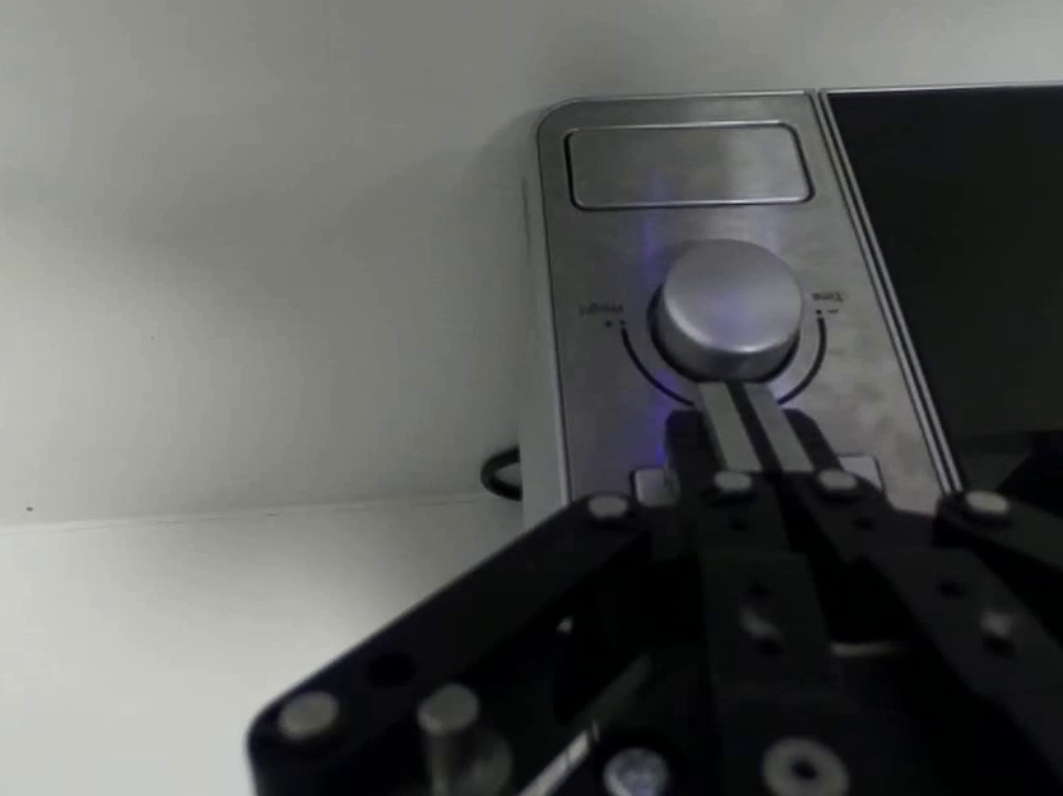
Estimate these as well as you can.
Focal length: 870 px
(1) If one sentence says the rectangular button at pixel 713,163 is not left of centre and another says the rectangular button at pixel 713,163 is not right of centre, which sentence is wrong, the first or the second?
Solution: The second
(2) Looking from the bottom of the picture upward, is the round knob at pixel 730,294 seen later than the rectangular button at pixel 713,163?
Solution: No
